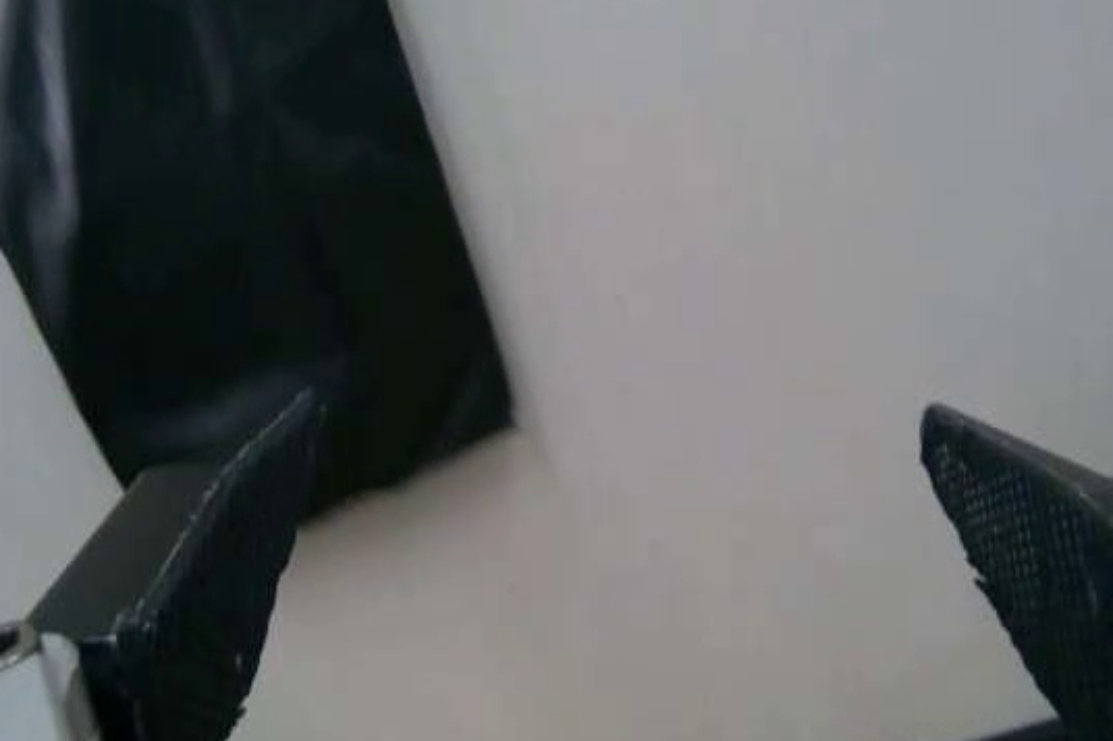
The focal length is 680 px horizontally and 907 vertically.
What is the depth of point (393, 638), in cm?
58.9
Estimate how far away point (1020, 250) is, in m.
0.45
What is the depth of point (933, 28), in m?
0.42
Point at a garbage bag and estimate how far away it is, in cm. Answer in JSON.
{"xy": [219, 206], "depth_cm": 44.6}
